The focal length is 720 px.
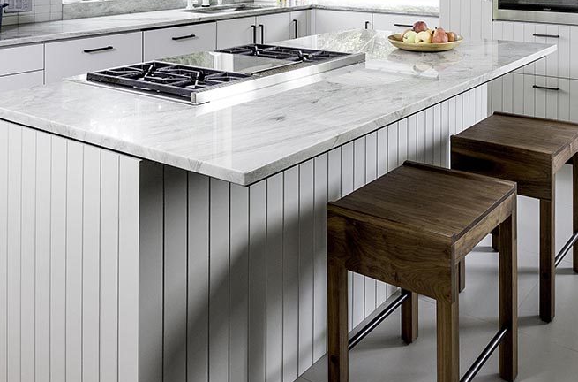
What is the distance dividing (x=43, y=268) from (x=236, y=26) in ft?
10.6

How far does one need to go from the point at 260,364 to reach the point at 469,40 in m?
1.85

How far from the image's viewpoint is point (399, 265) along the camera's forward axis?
1809 millimetres

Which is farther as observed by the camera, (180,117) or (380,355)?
(380,355)

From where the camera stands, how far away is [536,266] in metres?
3.06

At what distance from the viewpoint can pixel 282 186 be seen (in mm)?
2066

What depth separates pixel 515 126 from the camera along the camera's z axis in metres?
2.86

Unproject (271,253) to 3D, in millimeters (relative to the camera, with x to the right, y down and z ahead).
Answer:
(-50, 177, 2059)

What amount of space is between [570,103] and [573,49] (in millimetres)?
331

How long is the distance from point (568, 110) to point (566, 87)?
0.14 meters

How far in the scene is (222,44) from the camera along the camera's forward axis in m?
4.68

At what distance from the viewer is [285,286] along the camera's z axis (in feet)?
7.04

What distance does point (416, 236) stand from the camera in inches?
70.0

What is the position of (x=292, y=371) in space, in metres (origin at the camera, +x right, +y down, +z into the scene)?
(0.01, 0.56, 2.25)

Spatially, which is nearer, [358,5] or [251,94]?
[251,94]

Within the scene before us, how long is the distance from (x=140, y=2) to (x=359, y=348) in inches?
133

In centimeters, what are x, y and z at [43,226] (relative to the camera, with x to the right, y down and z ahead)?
(-61, 9, 180)

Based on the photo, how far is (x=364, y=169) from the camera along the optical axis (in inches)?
98.1

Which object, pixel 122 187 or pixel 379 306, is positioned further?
pixel 379 306

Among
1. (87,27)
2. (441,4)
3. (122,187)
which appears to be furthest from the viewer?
(441,4)

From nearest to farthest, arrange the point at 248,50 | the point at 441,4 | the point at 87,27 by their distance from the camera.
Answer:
the point at 248,50 → the point at 87,27 → the point at 441,4

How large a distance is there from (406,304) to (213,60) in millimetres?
1044

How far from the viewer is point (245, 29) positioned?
487 centimetres
